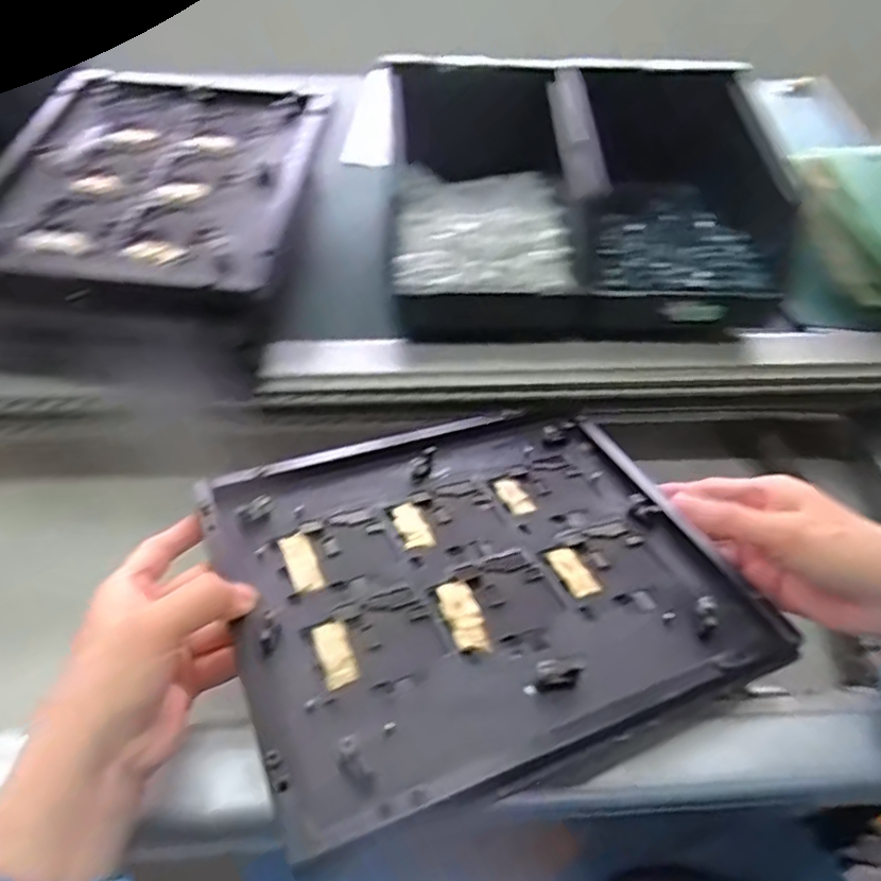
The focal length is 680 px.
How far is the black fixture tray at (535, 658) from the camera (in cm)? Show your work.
Endpoints: (266, 780), (800, 634)
Real size ≈ 31.3 cm
Size in pixels = √((800 - 266)² + (780 - 634)²) = 554 px
Depth = focal length · real size / size in pixels = 680 · 31.3 / 554 = 38.4 cm
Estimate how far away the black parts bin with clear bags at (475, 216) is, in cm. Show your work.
Endpoints: (475, 57), (475, 341)
Real size ≈ 23.6 cm
Size in pixels = 341 - 57 = 284 px
Depth = focal length · real size / size in pixels = 680 · 23.6 / 284 = 56.5 cm
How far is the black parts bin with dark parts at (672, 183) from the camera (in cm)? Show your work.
Endpoints: (661, 62), (661, 336)
Real size ≈ 23.1 cm
Size in pixels = 336 - 62 = 274 px
Depth = focal length · real size / size in pixels = 680 · 23.1 / 274 = 57.3 cm
